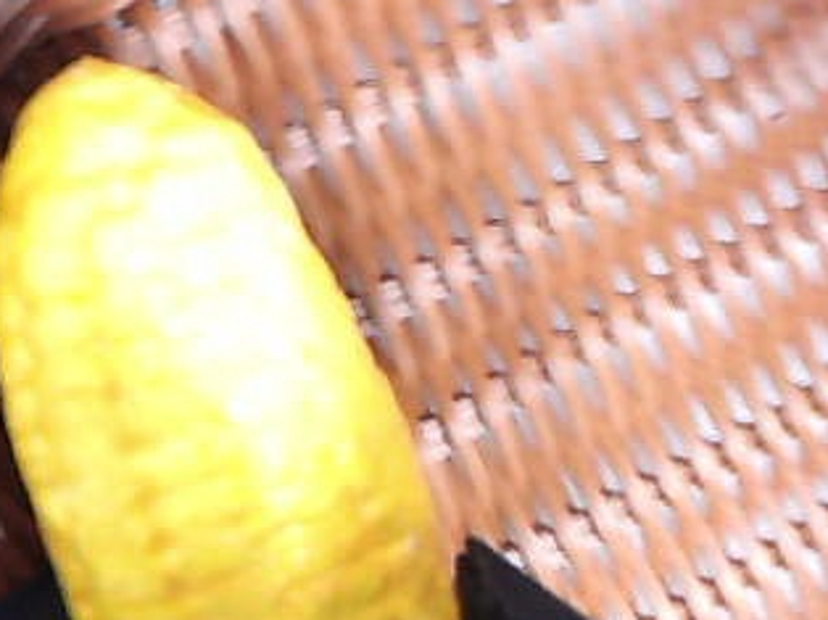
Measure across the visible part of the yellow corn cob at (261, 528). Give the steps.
Physical span ≈ 4.1 cm
Edge pixels: (67, 595), (419, 475)
Apparent span = sqrt((419 - 67)^2 + (595 - 475)^2) = 372 px
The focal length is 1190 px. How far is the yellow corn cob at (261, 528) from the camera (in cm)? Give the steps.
Depth = focal length * physical span / apparent span = 1190 * 4.1 / 372 = 13.1 cm
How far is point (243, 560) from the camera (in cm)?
12.1
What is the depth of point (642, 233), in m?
0.179
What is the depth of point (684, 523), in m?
0.193
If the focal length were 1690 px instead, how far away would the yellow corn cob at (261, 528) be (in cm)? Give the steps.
Depth = focal length * physical span / apparent span = 1690 * 4.1 / 372 = 18.6 cm
